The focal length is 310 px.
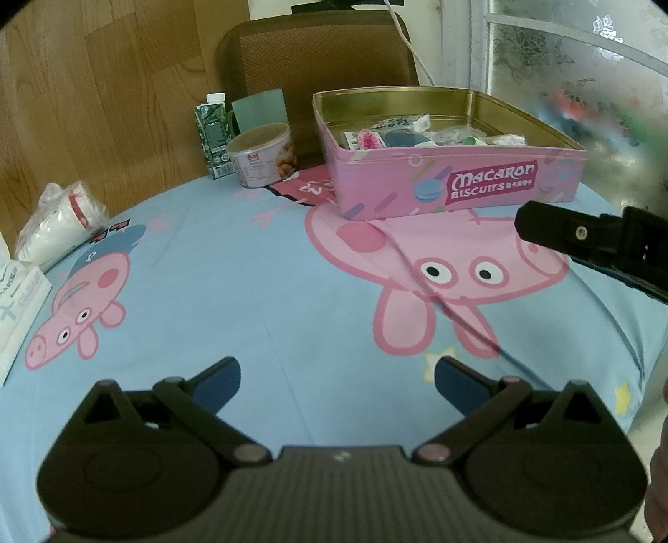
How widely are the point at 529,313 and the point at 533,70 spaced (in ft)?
1.770

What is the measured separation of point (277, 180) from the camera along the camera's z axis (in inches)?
13.99

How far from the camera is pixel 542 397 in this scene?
0.075 meters

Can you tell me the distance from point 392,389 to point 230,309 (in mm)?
127

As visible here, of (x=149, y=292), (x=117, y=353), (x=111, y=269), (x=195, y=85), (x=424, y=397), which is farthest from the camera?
(x=195, y=85)

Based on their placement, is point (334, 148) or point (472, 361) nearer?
point (472, 361)

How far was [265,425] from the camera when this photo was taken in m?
0.155

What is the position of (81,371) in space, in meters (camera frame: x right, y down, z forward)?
(-0.213, 0.070, 0.180)

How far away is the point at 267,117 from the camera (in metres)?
0.394

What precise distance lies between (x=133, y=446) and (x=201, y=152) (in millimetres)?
497

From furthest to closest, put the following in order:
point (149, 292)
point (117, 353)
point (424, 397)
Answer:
1. point (149, 292)
2. point (117, 353)
3. point (424, 397)

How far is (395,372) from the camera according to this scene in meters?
0.173

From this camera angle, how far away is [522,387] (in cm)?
7.8

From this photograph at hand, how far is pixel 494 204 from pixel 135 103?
51.5 centimetres

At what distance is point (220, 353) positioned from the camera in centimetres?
19.0

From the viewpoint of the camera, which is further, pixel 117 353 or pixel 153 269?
pixel 153 269

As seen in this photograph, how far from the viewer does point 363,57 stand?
0.429m

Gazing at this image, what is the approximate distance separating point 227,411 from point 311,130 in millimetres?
445

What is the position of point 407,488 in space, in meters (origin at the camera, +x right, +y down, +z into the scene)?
(0.012, 0.037, 0.047)

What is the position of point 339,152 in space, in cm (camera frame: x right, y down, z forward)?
(-0.2, -10.7, 23.4)

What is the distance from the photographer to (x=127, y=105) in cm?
33.1

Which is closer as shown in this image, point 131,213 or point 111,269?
point 111,269

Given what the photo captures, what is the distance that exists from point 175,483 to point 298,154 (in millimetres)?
433
